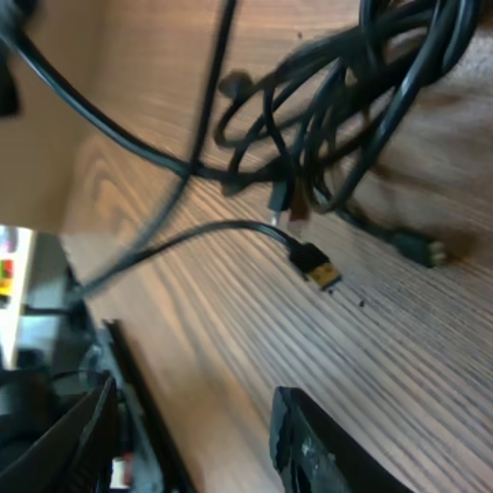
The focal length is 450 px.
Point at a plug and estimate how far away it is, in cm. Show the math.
Location: (418, 247)
Edges: (392, 235), (446, 260)
Size in pixels = sqrt((446 - 392)**2 + (260 - 235)**2) = 60 px
True size ~ 2.7 cm
Distance = focal length * true size / size in pixels = 450 * 2.7 / 60 = 20.2 cm
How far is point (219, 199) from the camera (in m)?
0.373
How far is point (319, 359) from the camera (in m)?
0.260
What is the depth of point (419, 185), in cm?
21.2
